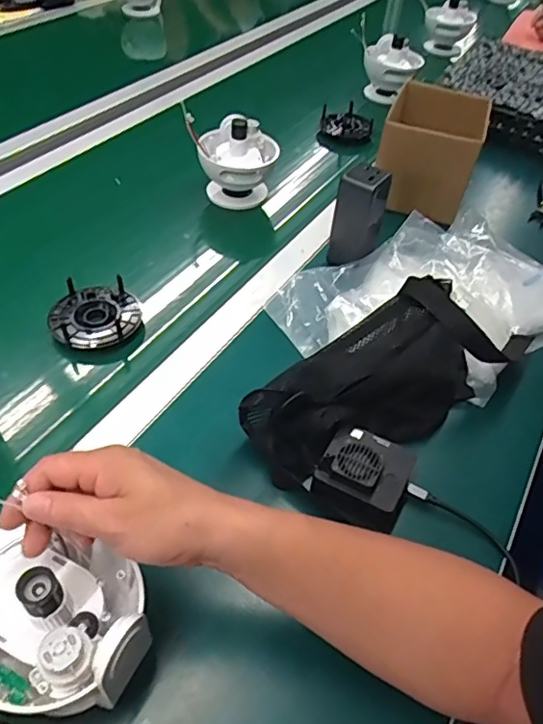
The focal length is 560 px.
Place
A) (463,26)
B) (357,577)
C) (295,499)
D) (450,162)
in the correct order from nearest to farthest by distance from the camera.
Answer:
(357,577) → (295,499) → (450,162) → (463,26)

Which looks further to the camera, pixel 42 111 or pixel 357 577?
pixel 42 111

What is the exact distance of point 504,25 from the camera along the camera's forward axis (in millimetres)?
1408

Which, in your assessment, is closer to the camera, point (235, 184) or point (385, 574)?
point (385, 574)

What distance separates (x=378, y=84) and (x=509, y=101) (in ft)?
0.830

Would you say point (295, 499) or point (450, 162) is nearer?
point (295, 499)

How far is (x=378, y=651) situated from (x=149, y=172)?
0.722m

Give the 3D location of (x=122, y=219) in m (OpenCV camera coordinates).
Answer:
(-0.237, -0.227, 0.900)

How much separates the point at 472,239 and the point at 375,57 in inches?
18.53

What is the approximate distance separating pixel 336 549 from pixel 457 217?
58.8 centimetres

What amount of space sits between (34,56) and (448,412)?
1.368m

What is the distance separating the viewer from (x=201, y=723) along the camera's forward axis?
1.302 feet

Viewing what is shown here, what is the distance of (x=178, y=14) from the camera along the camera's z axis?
6.291ft

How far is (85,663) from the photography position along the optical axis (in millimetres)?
341

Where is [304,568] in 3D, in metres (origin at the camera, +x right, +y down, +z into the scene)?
(0.021, 0.130, 0.355)

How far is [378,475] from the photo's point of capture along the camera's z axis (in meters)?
0.498

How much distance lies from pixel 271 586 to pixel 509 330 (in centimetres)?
46.6

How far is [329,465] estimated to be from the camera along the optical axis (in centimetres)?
50.3

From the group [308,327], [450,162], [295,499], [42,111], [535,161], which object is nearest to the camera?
[295,499]

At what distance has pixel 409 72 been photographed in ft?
3.393

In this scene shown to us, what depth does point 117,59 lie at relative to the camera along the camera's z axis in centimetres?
138.3

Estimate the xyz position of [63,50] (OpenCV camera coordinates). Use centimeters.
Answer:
(-50.9, -76.1, 137.8)

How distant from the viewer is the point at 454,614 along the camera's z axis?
352 millimetres
